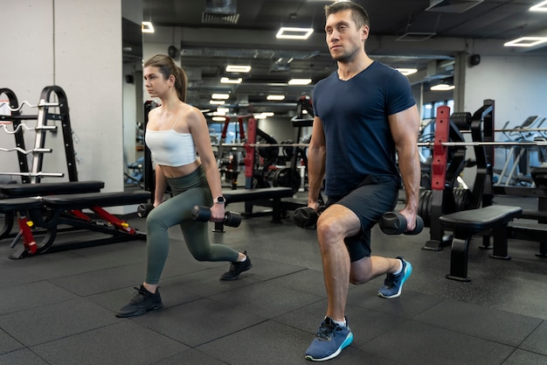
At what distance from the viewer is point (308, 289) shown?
2604 mm

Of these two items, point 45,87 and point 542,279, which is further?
point 45,87

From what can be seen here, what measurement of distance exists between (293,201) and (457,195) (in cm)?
203

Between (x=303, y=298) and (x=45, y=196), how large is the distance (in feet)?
8.20

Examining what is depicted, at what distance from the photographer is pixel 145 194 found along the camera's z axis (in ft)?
13.1

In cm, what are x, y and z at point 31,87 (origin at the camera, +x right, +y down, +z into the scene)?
(-281, -111, 504)

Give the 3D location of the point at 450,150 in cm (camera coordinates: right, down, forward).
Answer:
(164, -30, 402)

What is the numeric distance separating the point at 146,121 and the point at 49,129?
1.44 metres

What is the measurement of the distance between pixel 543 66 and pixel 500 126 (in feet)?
5.65

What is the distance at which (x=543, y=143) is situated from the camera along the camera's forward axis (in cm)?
314

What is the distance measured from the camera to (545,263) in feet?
11.0

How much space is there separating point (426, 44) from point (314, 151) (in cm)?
899

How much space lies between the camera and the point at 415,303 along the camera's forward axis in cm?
235

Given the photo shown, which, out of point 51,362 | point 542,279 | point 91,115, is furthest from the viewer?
point 91,115

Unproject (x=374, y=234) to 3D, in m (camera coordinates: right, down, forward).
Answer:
(1.05, 0.54, 4.53)

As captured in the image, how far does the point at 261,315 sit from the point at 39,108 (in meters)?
3.56

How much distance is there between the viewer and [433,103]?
15.7 meters

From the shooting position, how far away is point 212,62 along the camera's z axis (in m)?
12.7

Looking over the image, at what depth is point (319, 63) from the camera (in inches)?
503

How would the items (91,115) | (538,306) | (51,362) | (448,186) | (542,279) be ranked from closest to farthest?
(51,362) < (538,306) < (542,279) < (448,186) < (91,115)

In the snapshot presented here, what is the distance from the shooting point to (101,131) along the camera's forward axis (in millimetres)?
5113

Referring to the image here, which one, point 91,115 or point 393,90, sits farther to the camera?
point 91,115

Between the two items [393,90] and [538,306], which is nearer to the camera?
[393,90]
